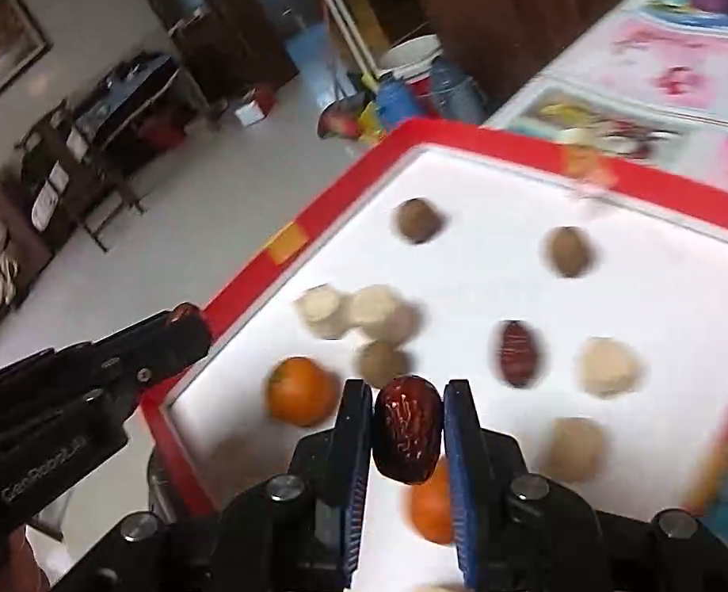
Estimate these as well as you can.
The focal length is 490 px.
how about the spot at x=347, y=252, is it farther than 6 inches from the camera yep
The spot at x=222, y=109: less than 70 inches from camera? nope
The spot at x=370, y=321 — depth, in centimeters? I'd estimate 21.2 centimeters.
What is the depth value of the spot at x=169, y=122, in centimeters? Roughly 361.2 centimeters from the viewpoint.
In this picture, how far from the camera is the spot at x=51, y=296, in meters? 2.897 meters or so.
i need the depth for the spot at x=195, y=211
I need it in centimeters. Looks like 247.8 centimeters.
